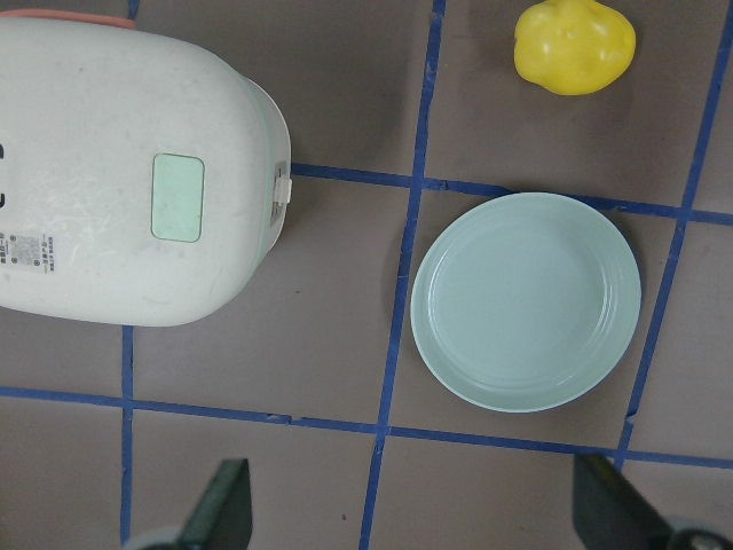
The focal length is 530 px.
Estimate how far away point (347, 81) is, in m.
0.435
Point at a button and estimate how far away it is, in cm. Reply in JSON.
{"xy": [176, 174], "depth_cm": 27.1}
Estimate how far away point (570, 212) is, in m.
0.443
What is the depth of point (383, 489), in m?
0.528
